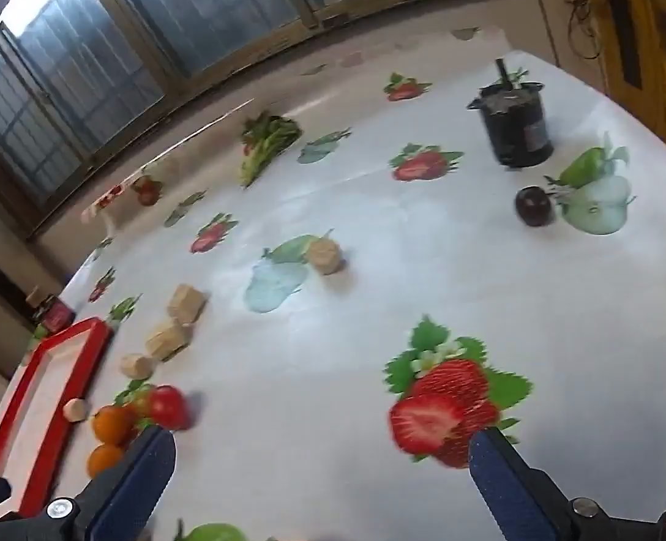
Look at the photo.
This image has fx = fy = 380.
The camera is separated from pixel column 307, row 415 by 20.8 cm.
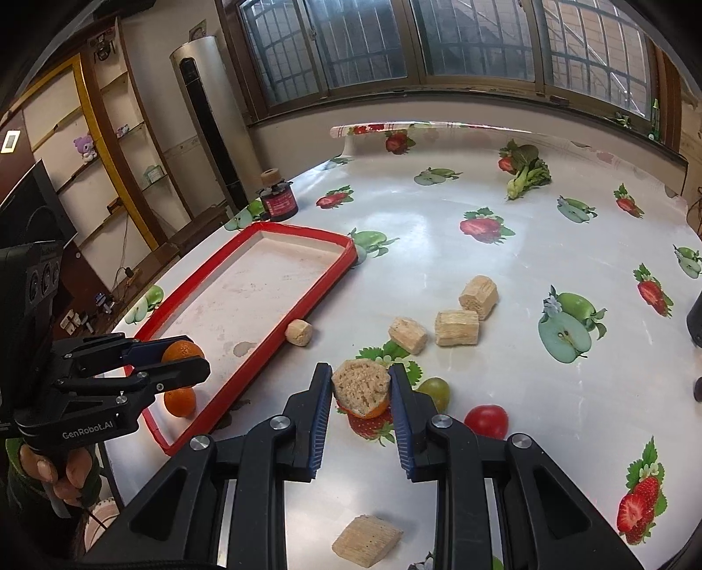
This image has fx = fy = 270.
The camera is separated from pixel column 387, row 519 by 13.6 cm.
